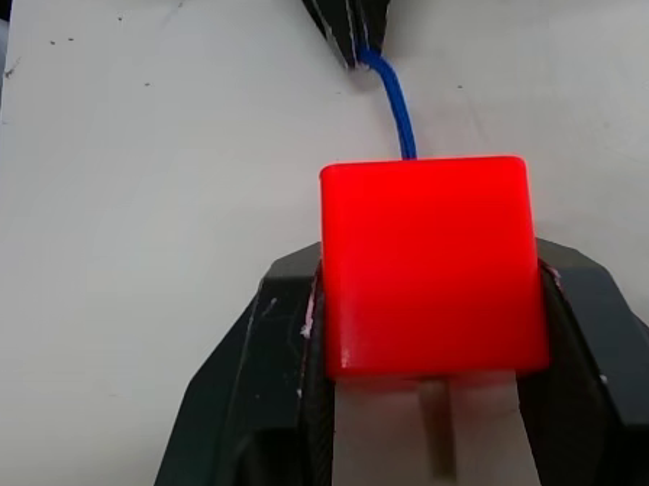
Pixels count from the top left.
<question>Give your best guess for how wide the red plastic block is. Tell me briefly.</question>
<answer>My estimate is 2.8 cm.</answer>
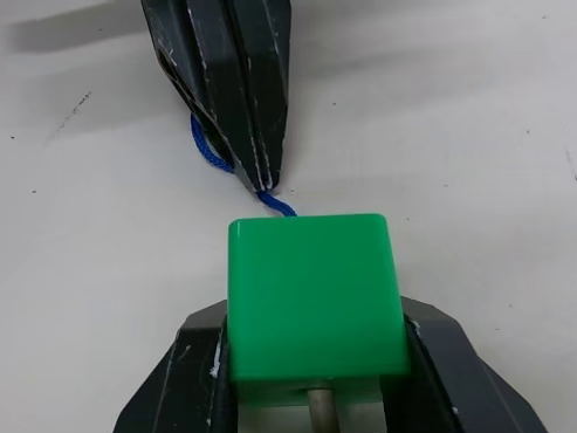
<question>Give your best guess for how wide the green block is. Tell me briefly.</question>
<answer>My estimate is 2.8 cm.</answer>
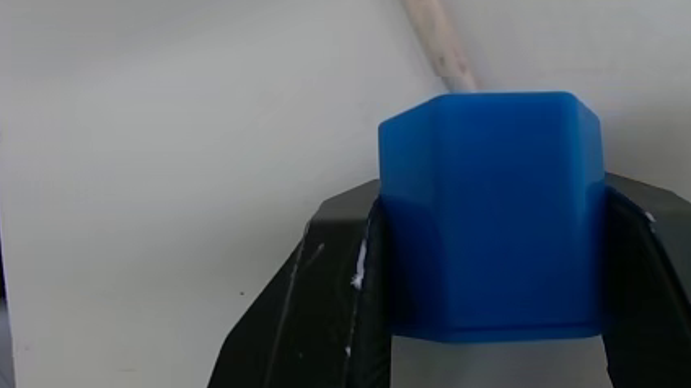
<question>Give your best guess for how wide the small blue plastic block is. Tell me briefly.</question>
<answer>My estimate is 2.8 cm.</answer>
